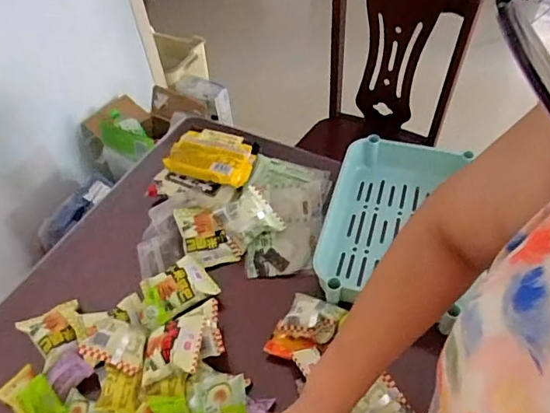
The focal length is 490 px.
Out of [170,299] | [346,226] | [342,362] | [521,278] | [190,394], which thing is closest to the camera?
[521,278]

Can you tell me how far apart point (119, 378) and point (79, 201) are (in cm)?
88.1

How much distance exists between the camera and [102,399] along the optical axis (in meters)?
0.678

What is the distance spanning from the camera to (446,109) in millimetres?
1344

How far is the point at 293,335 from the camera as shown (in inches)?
28.91

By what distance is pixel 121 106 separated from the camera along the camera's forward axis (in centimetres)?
157.2

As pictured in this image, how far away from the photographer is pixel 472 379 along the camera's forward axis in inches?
13.43

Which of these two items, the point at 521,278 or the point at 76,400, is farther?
the point at 76,400

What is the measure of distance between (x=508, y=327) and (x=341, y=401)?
22.9cm

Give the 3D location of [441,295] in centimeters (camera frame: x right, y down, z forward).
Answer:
(16.4, 8.8, 48.2)

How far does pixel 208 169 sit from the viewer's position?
35.62 inches

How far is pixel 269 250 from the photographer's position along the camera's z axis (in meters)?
0.859

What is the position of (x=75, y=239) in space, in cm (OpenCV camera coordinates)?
(-37.0, 6.1, 92.4)

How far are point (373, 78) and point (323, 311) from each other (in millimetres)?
838

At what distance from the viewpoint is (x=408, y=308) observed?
48.8 cm

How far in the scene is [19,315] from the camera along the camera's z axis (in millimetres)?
840

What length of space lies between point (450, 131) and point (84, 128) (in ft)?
3.561

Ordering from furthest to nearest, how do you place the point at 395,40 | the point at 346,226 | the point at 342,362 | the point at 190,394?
the point at 395,40 > the point at 346,226 > the point at 190,394 > the point at 342,362

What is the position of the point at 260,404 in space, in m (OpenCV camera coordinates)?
(-0.020, 0.279, 0.692)

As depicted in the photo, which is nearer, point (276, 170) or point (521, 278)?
point (521, 278)

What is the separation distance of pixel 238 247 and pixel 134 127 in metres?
0.804
